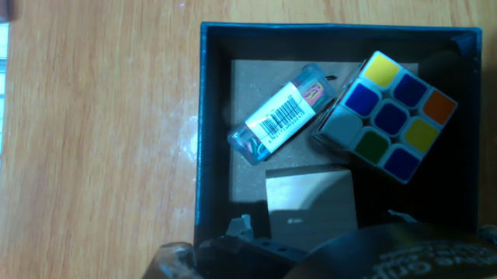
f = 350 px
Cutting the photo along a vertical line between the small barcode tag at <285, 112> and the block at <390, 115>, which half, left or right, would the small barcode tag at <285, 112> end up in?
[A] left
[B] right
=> [A] left
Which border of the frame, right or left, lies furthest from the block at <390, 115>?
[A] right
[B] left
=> [B] left
